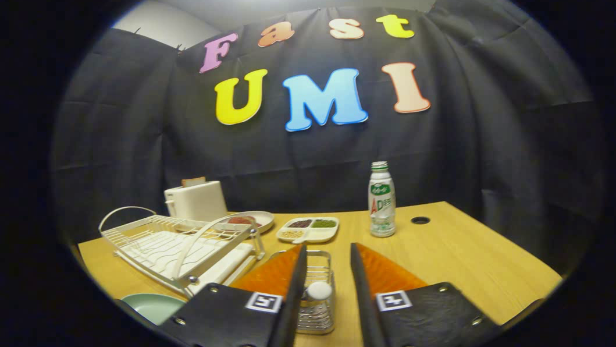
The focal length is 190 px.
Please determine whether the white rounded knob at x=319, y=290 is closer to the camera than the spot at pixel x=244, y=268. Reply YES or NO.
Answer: YES
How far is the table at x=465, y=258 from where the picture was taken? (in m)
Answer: 0.216 m
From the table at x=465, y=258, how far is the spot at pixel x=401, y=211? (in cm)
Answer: 36.8 cm
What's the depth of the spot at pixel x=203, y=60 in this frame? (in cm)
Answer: 86.4 cm
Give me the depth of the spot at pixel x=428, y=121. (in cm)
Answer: 65.5 cm
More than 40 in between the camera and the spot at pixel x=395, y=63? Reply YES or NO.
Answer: NO
